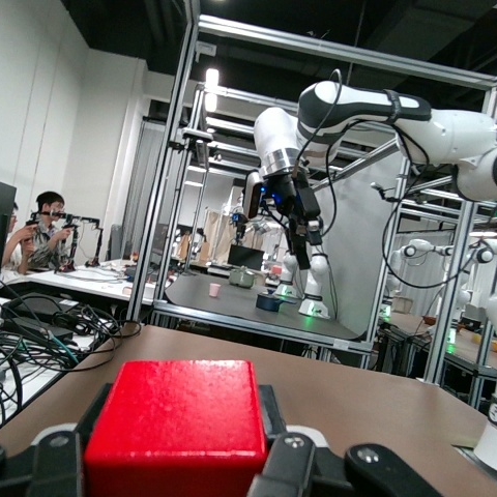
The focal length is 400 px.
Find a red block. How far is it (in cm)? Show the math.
Position in the image: (180, 432)
Opposite edges: (94, 428), (262, 428)
Apparent span = 262 - 94 = 168 px
Physical span ~ 4.8 cm
Depth = focal length * physical span / apparent span = 400 * 4.8 / 168 = 11.4 cm
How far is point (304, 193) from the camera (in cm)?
82.0
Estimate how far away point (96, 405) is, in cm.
13.9
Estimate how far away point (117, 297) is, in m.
2.19
